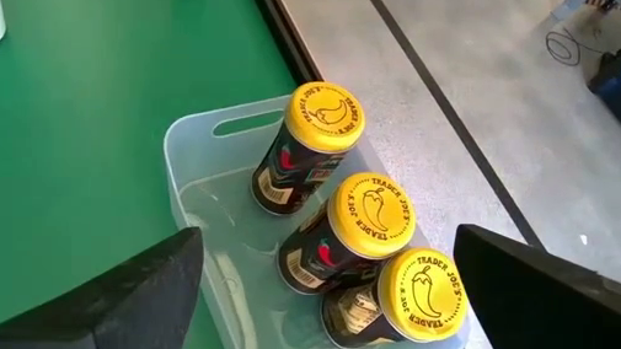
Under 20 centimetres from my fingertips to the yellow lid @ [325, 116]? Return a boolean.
true
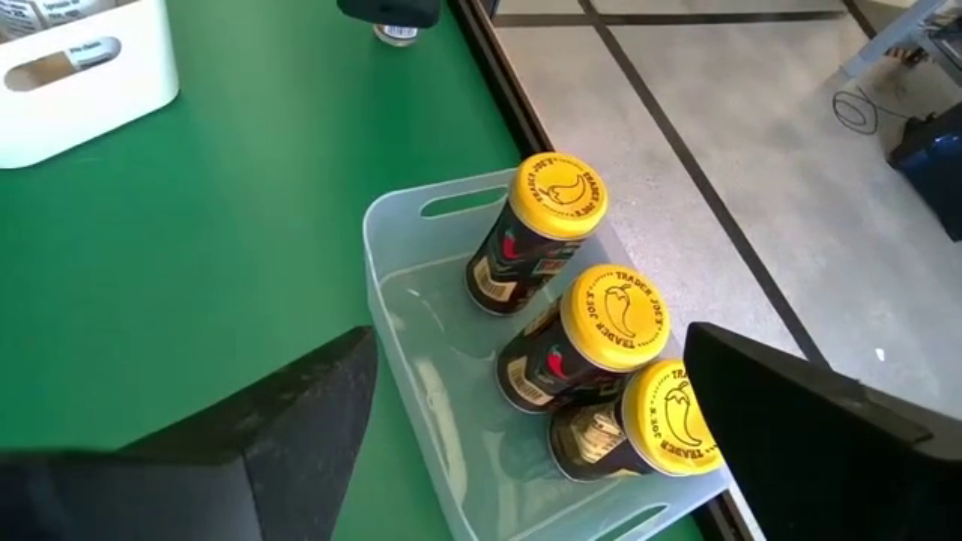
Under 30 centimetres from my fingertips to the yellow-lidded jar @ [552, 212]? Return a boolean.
true
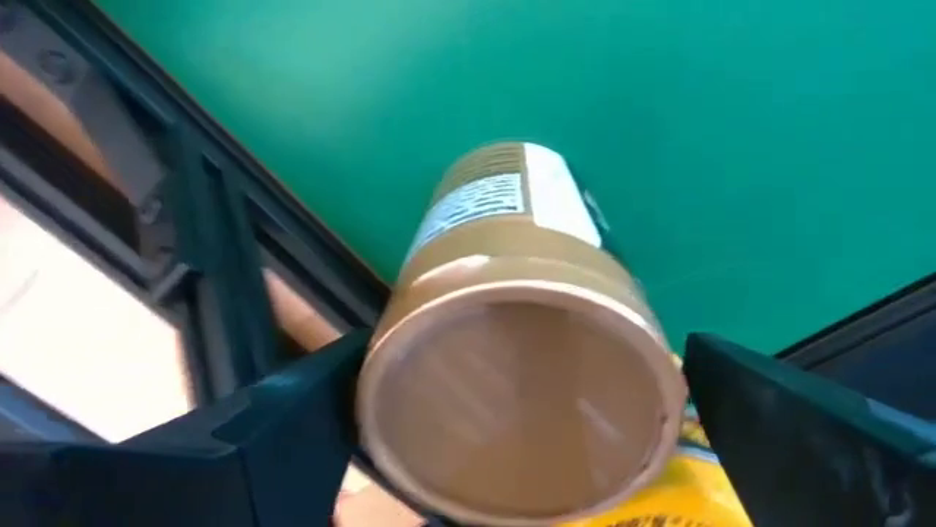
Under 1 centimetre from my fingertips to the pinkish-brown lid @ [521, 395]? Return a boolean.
false
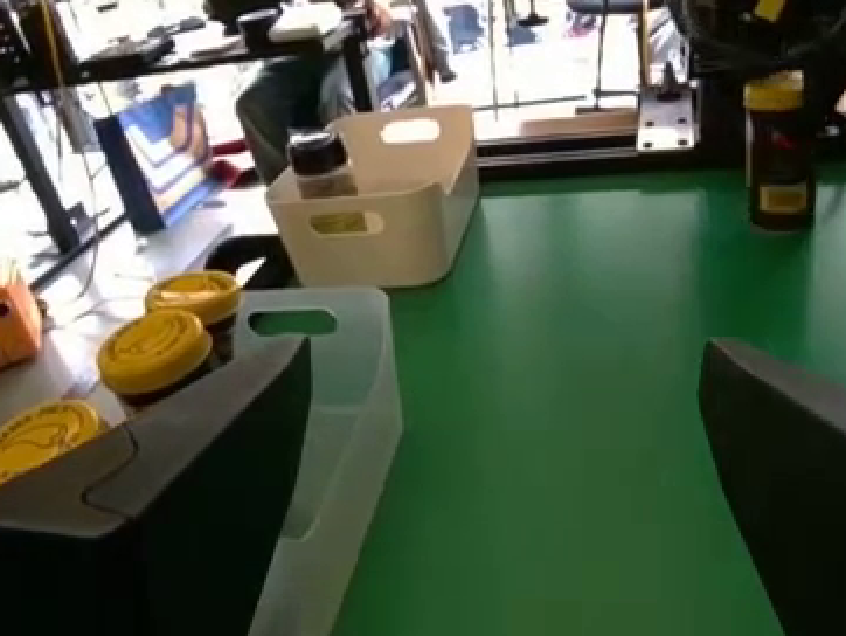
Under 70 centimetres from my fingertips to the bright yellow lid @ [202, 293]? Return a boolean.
true
